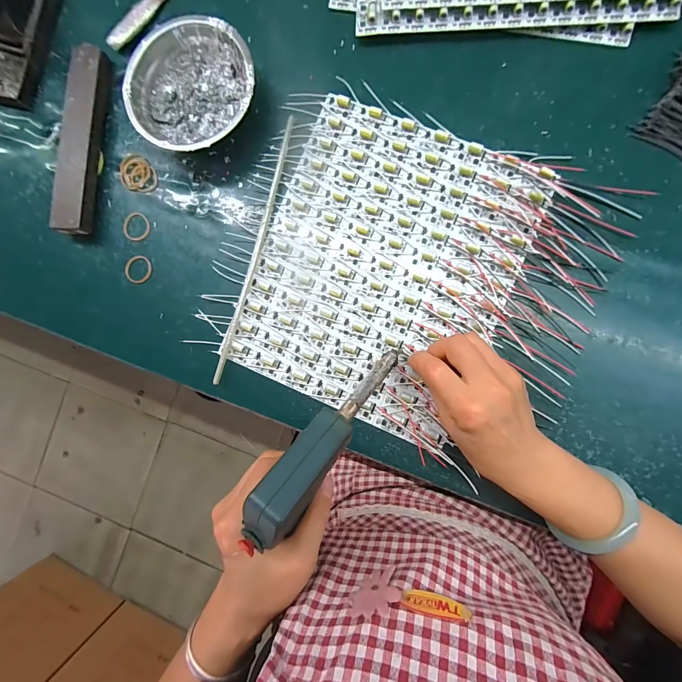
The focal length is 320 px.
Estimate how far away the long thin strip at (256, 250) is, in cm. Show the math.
Edges: (293, 120), (216, 385)
True span ~ 28.1 cm
Span in the image = sqrt((293 - 216)**2 + (385 - 120)**2) = 276 px
Distance from the camera = focal length * true span / span in the image = 320 * 28.1 / 276 = 32.6 cm
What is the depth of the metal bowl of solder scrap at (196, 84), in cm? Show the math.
Edges: (188, 15), (188, 152)
True span ~ 13.9 cm
Span in the image = 152 - 15 = 137 px
Distance from the camera = focal length * true span / span in the image = 320 * 13.9 / 137 = 32.5 cm
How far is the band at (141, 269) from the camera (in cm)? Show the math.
Edges: (138, 255), (138, 284)
True span ~ 3.2 cm
Span in the image = 284 - 255 = 29 px
Distance from the camera = focal length * true span / span in the image = 320 * 3.2 / 29 = 35.3 cm
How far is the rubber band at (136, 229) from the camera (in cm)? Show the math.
Edges: (136, 212), (136, 242)
True span ~ 3.3 cm
Span in the image = 242 - 212 = 30 px
Distance from the camera = focal length * true span / span in the image = 320 * 3.3 / 30 = 35.2 cm
